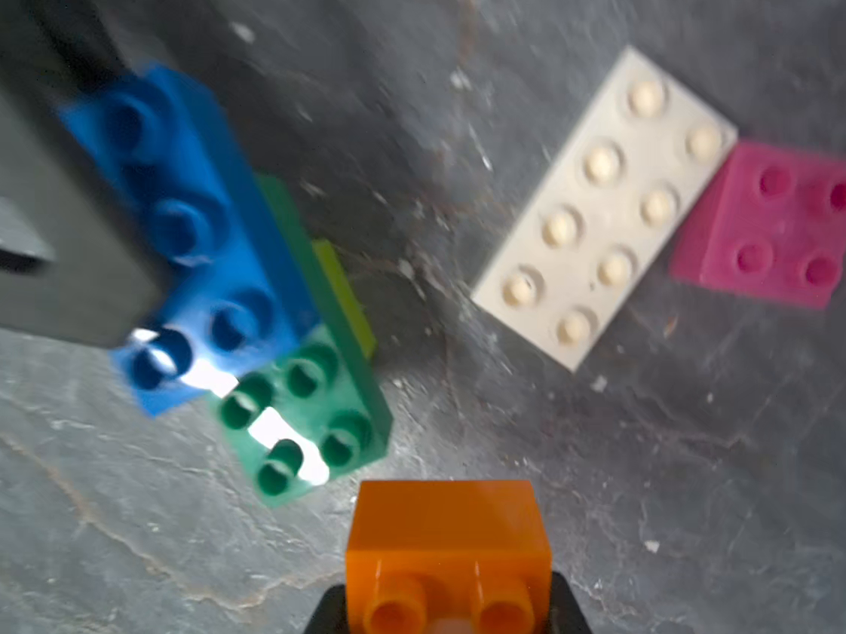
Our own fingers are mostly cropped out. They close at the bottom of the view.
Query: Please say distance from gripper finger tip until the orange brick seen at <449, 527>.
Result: 2.7 cm.
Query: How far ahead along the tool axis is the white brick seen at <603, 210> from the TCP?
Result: 5.9 cm.
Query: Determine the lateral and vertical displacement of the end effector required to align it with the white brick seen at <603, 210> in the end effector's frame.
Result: Right 4.0 cm, up 5.9 cm.
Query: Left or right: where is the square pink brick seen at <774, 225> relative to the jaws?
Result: Right.
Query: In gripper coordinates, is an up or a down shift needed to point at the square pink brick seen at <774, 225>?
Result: Up.
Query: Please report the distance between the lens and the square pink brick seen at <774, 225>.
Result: 12.1 cm.
